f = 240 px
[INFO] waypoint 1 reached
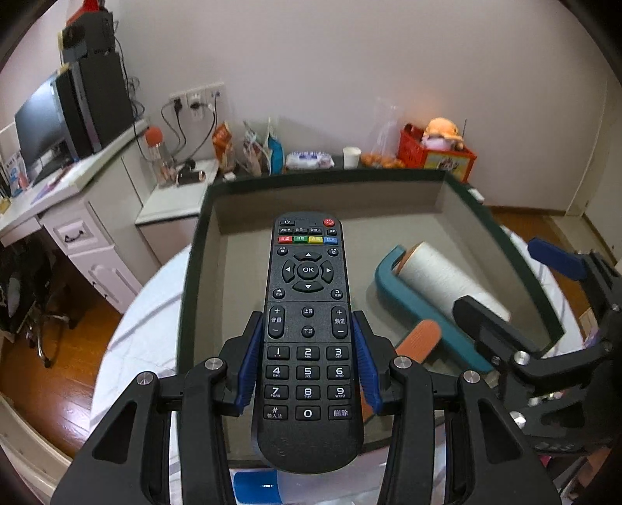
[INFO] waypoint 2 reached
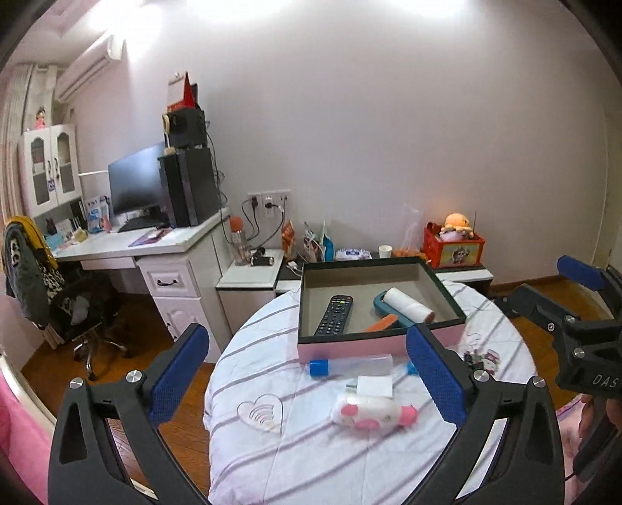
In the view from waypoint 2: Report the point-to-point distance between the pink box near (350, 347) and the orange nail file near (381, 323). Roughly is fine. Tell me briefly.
Just about 0.08 m.
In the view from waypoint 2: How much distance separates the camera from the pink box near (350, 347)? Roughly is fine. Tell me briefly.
0.34 m from the camera.
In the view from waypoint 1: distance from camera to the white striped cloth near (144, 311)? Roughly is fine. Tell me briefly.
Depth: 0.19 m.
